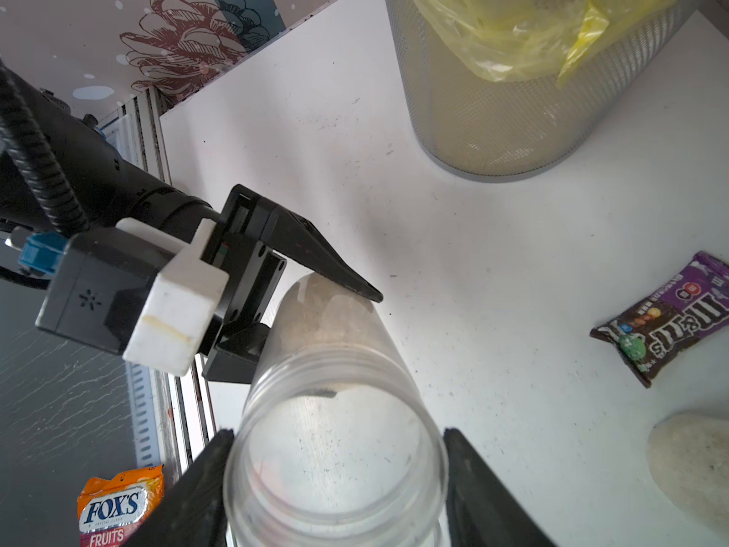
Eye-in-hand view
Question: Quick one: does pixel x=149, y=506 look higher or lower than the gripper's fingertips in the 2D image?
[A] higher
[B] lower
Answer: [B]

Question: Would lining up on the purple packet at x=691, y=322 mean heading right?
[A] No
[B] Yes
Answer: [B]

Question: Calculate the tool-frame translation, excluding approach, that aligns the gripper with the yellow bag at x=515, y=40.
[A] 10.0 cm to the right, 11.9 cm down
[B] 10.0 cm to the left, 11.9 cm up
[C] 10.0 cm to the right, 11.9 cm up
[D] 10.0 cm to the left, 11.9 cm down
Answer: [C]

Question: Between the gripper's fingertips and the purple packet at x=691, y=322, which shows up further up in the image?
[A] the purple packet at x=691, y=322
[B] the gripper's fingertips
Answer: [A]

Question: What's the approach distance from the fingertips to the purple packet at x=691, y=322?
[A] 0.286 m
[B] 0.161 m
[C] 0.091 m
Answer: [B]

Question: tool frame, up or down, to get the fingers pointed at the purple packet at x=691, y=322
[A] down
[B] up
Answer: [A]

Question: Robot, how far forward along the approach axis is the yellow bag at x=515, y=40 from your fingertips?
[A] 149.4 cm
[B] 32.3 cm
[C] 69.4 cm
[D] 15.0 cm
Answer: [D]

